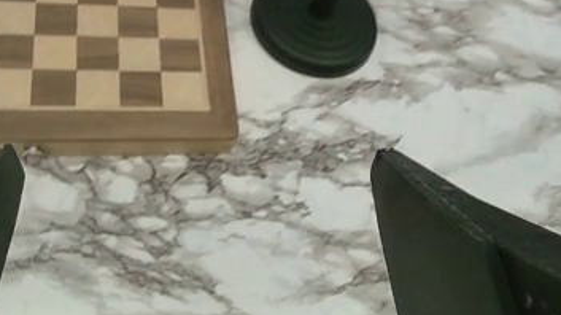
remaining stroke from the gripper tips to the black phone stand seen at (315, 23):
299mm.
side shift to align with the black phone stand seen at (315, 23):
86mm right.
